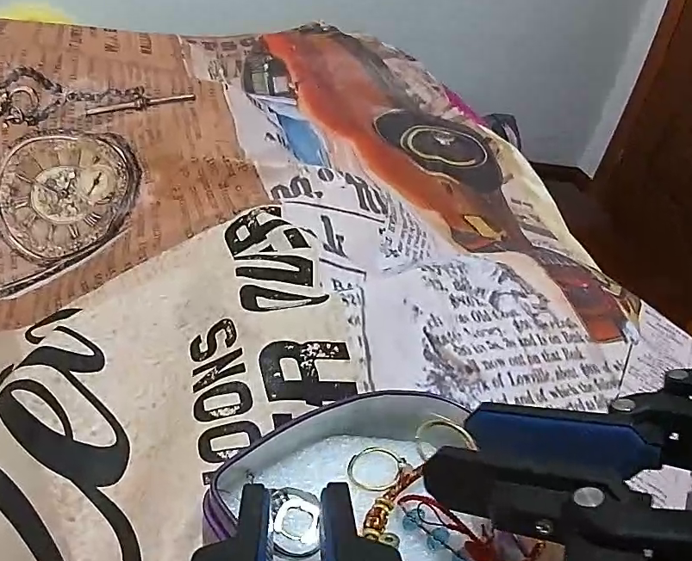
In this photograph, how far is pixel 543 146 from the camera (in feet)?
6.605

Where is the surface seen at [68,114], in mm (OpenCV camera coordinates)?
(-244, -161, 416)

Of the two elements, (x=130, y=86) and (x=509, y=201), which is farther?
(x=509, y=201)

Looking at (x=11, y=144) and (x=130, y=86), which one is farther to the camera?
(x=130, y=86)

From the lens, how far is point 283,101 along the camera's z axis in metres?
0.623

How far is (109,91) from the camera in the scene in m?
0.443

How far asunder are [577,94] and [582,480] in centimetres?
213.2

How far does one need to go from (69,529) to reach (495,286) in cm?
24.7

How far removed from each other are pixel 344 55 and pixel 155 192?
0.391m

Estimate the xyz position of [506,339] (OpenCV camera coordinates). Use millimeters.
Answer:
(82, 28, 260)

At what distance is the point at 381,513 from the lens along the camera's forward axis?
0.491ft

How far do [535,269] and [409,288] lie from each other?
114mm

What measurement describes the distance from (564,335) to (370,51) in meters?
0.540

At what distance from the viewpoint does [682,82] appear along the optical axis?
1.610m

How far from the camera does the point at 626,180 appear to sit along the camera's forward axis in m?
1.925

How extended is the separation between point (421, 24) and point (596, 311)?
4.565ft

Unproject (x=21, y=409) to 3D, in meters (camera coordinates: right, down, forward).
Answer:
(-0.125, 0.046, 0.172)

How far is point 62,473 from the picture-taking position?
0.545ft

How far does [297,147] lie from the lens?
0.500 metres

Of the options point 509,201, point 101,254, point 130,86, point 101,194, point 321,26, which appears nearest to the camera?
point 101,254

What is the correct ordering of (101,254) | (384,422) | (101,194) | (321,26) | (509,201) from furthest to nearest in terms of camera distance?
(321,26) > (509,201) > (101,194) > (101,254) > (384,422)

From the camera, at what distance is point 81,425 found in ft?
0.611
